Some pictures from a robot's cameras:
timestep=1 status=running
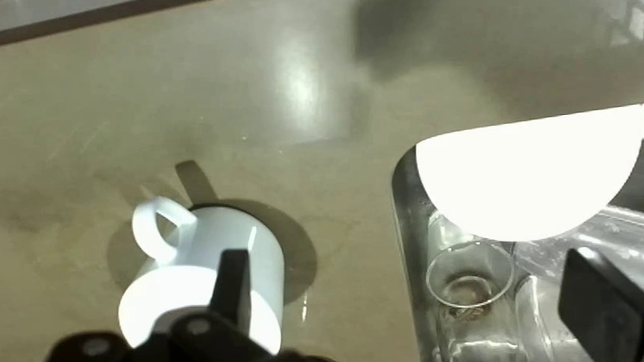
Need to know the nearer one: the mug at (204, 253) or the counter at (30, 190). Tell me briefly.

The mug is closest.

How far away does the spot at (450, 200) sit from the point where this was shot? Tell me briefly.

It's roughly 461 mm from the lens.

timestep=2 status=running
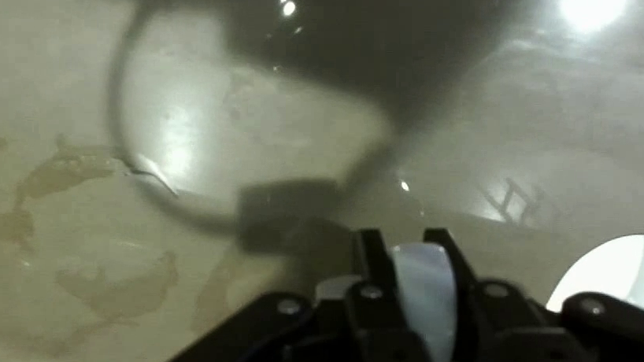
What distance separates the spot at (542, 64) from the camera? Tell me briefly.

Close to 217 mm.

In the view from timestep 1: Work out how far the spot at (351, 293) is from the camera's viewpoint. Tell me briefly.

Maybe 384 mm.

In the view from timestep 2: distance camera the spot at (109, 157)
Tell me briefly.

It's roughly 218 mm from the lens.

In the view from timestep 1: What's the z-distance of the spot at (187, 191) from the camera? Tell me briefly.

About 349 mm.

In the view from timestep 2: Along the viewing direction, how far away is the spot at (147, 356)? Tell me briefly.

250 mm or so.

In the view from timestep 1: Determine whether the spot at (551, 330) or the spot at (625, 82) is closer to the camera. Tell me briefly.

The closer one is the spot at (625, 82).

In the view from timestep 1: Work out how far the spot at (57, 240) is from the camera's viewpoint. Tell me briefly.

The depth is 377 mm.

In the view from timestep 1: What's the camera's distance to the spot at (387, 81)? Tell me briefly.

About 304 mm from the camera.

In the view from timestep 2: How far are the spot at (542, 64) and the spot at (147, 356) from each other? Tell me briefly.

About 201 mm.

